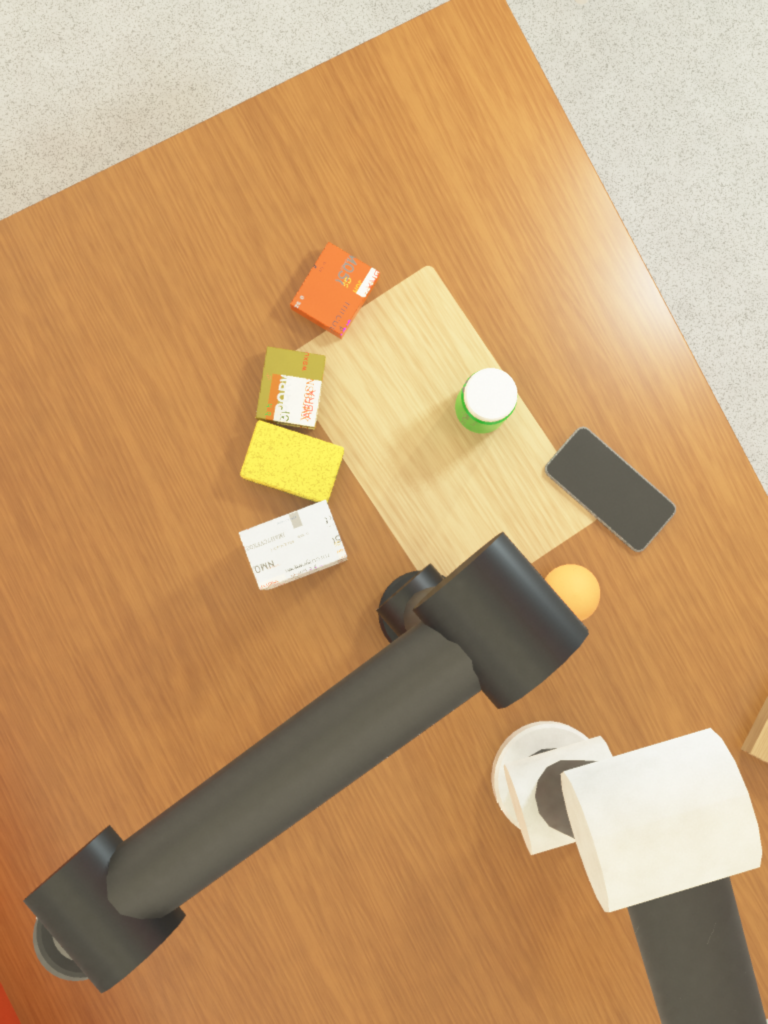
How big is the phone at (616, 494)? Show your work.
Physical span: about 15.1 cm
Edge pixels: (561, 446), (658, 531)
Apparent span = sqrt((658 - 561)^2 + (531 - 446)^2) = 129 px
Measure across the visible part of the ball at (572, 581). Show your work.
Physical span: about 6.1 cm
Edge pixels: (559, 566), (595, 608)
Apparent span = sqrt((595 - 559)^2 + (608 - 566)^2) = 55 px
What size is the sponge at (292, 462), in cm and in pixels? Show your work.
Physical span: about 10.5 cm
Edge pixels: (248, 448), (335, 476)
Apparent span = sqrt((335 - 248)^2 + (476 - 448)^2) = 91 px
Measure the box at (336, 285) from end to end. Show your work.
Physical span: about 8.9 cm
Edge pixels: (315, 322), (354, 257)
Apparent span = sqrt((354 - 315)^2 + (322 - 257)^2) = 76 px
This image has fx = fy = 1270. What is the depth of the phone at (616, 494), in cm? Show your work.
Distance from the camera = focal length * physical span / apparent span = 1270 * 15.1 / 129 = 148.7 cm
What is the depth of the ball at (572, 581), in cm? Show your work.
Distance from the camera = focal length * physical span / apparent span = 1270 * 6.1 / 55 = 140.9 cm
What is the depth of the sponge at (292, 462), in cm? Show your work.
Distance from the camera = focal length * physical span / apparent span = 1270 * 10.5 / 91 = 146.5 cm
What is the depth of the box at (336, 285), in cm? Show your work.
Distance from the camera = focal length * physical span / apparent span = 1270 * 8.9 / 76 = 148.7 cm
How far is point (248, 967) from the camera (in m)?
1.449
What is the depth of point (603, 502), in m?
1.483
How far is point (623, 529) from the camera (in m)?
1.482
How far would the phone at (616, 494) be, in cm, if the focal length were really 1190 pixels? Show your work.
Distance from the camera = focal length * physical span / apparent span = 1190 * 15.1 / 129 = 139.3 cm
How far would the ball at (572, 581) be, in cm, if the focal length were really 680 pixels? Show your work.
Distance from the camera = focal length * physical span / apparent span = 680 * 6.1 / 55 = 75.4 cm
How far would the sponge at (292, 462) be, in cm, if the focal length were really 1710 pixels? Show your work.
Distance from the camera = focal length * physical span / apparent span = 1710 * 10.5 / 91 = 197.3 cm
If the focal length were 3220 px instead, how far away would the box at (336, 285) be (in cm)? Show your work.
Distance from the camera = focal length * physical span / apparent span = 3220 * 8.9 / 76 = 377.1 cm
